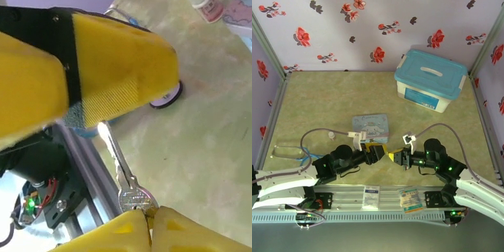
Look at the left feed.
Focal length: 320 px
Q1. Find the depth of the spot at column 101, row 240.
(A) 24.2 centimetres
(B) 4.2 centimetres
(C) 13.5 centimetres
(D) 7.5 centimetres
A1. D

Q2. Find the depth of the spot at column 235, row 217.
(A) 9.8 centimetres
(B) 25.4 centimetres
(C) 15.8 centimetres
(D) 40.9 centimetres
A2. B

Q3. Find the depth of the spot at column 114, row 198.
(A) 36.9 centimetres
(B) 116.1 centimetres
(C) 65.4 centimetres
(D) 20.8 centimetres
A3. A

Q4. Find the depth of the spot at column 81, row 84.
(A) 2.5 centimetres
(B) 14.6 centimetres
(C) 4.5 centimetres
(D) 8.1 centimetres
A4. B

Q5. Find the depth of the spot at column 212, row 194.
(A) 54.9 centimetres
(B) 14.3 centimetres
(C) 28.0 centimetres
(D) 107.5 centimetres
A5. C

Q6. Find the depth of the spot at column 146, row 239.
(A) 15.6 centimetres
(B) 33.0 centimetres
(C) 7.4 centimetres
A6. C

